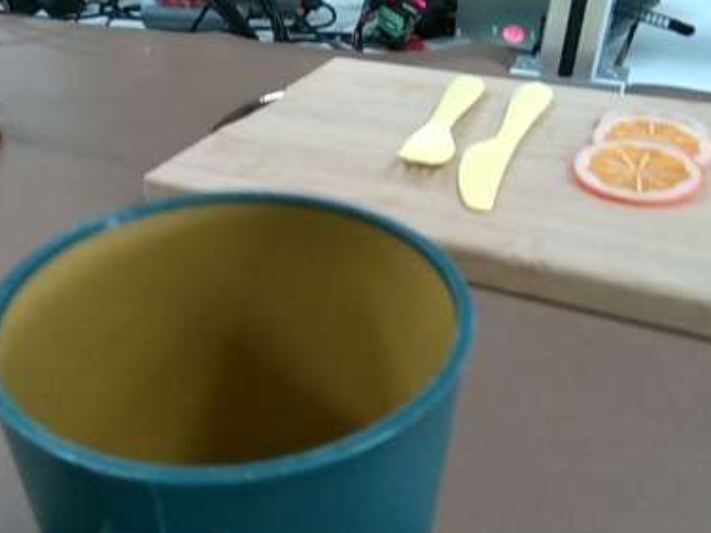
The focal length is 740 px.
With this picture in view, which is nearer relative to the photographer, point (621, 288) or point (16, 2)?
point (621, 288)

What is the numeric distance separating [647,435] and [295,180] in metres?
0.198

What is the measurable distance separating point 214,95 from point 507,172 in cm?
24.6

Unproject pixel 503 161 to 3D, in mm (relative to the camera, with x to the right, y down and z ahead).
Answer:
(72, -51, 374)

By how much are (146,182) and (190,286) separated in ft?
0.728

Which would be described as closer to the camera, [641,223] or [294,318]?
[294,318]

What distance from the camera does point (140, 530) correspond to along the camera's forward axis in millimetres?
91

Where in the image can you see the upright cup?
(227, 464)

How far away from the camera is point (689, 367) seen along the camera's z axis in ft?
0.880

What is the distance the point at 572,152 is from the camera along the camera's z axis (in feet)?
1.303

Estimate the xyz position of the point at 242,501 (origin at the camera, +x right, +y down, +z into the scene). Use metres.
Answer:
(-0.014, 0.029, 0.089)

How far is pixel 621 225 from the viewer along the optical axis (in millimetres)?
328

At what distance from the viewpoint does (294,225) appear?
0.150 metres

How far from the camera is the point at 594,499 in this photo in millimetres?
212

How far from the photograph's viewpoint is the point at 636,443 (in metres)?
0.234

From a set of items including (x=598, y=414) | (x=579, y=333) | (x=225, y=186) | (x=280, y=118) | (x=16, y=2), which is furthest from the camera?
(x=16, y=2)

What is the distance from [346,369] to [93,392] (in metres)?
0.053

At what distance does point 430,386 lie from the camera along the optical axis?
4.13 inches
